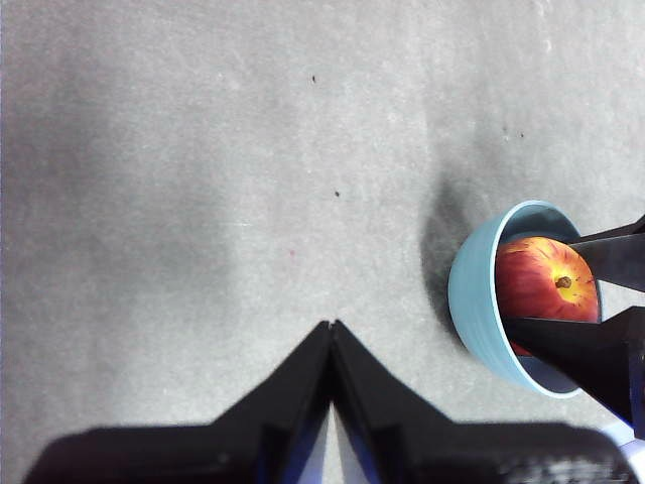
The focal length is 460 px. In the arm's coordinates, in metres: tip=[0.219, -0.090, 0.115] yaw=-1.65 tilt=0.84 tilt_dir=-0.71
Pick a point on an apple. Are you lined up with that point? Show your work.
Apple: at (542, 277)
Going straight down, the gripper lands at: (204, 364)
Gap right in the image ≈ 0.175 m
Gap up in the image ≈ 0.048 m
Image right, in the arm's axes = (cos(yaw), sin(yaw)) = (cos(-1.65), sin(-1.65)) = (-0.079, -0.997)
Image up, in the arm's axes = (-sin(yaw), cos(yaw)) = (0.997, -0.079)
Move = gap right · image right + gap up · image up = 0.175 · (-0.079, -0.997) + 0.048 · (0.997, -0.079) = (0.034, -0.178) m
Target = tip + move = (0.219, -0.090) + (0.034, -0.178) = (0.253, -0.268) m
Distance to move = √(0.034² + (-0.178)²) = 0.181 m
Lined up (within 0.02 m)? 0.181 ≥ 0.02, so no
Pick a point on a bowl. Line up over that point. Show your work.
Bowl: at (534, 217)
Going straight down, the gripper lands at: (204, 364)
Gap right in the image ≈ 0.196 m
Gap up in the image ≈ 0.093 m
Image right, in the arm's axes = (cos(yaw), sin(yaw)) = (cos(-1.65), sin(-1.65)) = (-0.079, -0.997)
Image up, in the arm's axes = (-sin(yaw), cos(yaw)) = (0.997, -0.079)
Move = gap right · image right + gap up · image up = 0.196 · (-0.079, -0.997) + 0.093 · (0.997, -0.079) = (0.077, -0.203) m
Target = tip + move = (0.219, -0.090) + (0.077, -0.203) = (0.296, -0.293) m
Distance to move = √(0.077² + (-0.203)²) = 0.217 m
Lined up before the move (within 0.02 m)? 0.217 ≥ 0.02, so no
